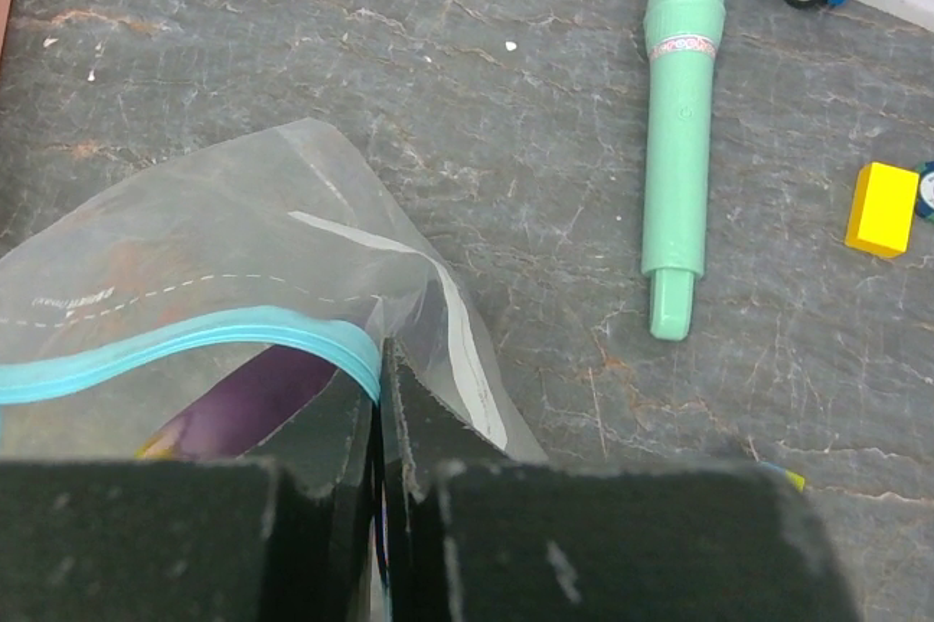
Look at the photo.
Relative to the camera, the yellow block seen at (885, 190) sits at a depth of 35.0 cm.
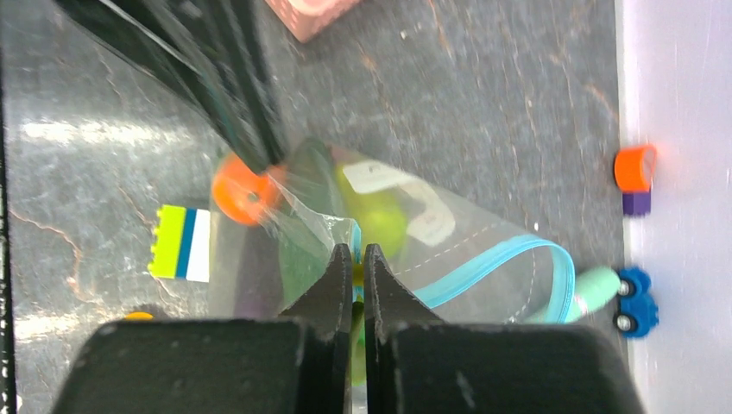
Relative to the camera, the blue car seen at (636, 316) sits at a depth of 49.1 cm.
